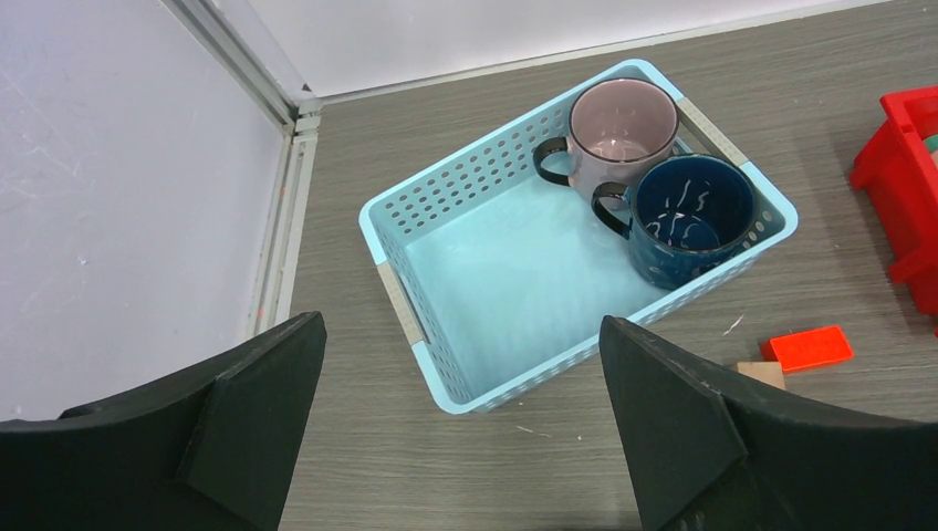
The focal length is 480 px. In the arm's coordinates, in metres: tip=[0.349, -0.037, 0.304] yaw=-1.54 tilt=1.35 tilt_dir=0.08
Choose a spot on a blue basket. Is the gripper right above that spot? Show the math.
Blue basket: pixel (443, 398)
Where the gripper would land: (543, 439)
Gap right in the picture ≈ -0.062 m
Gap up in the picture ≈ 0.020 m
Picture right, in the arm's axes = (cos(yaw), sin(yaw)) = (cos(-1.54), sin(-1.54)) = (0.031, -1.000)
Picture up, in the arm's axes = (-sin(yaw), cos(yaw)) = (1.000, 0.031)
Move = gap right * picture right + gap up * picture up = -0.062 * (0.031, -1.000) + 0.020 * (1.000, 0.031) = (0.018, 0.063) m
Goal = tip + move = (0.349, -0.037) + (0.018, 0.063) = (0.367, 0.026) m
Length of the move = sqrt(0.018^2 + 0.063^2) = 0.066 m
Lined up (within 0.02 m)? 0.066 >= 0.02, so no
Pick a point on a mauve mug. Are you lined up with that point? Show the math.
Mauve mug: pixel (619, 122)
Where the gripper would land: (543, 439)
Gap right in the picture ≈ 0.097 m
Gap up in the picture ≈ 0.264 m
Picture right, in the arm's axes = (cos(yaw), sin(yaw)) = (cos(-1.54), sin(-1.54)) = (0.031, -1.000)
Picture up, in the arm's axes = (-sin(yaw), cos(yaw)) = (1.000, 0.031)
Move = gap right * picture right + gap up * picture up = 0.097 * (0.031, -1.000) + 0.264 * (1.000, 0.031) = (0.267, -0.089) m
Goal = tip + move = (0.349, -0.037) + (0.267, -0.089) = (0.616, -0.126) m
Length of the move = sqrt(0.267^2 + (-0.089)^2) = 0.281 m
Lined up (within 0.02 m)? 0.281 >= 0.02, so no
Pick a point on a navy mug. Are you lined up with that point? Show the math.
Navy mug: pixel (691, 216)
Where the gripper would land: (543, 439)
Gap right in the picture ≈ 0.149 m
Gap up in the picture ≈ 0.180 m
Picture right, in the arm's axes = (cos(yaw), sin(yaw)) = (cos(-1.54), sin(-1.54)) = (0.031, -1.000)
Picture up, in the arm's axes = (-sin(yaw), cos(yaw)) = (1.000, 0.031)
Move = gap right * picture right + gap up * picture up = 0.149 * (0.031, -1.000) + 0.180 * (1.000, 0.031) = (0.185, -0.143) m
Goal = tip + move = (0.349, -0.037) + (0.185, -0.143) = (0.534, -0.180) m
Length of the move = sqrt(0.185^2 + (-0.143)^2) = 0.234 m
Lined up (within 0.02 m)? 0.234 >= 0.02, so no
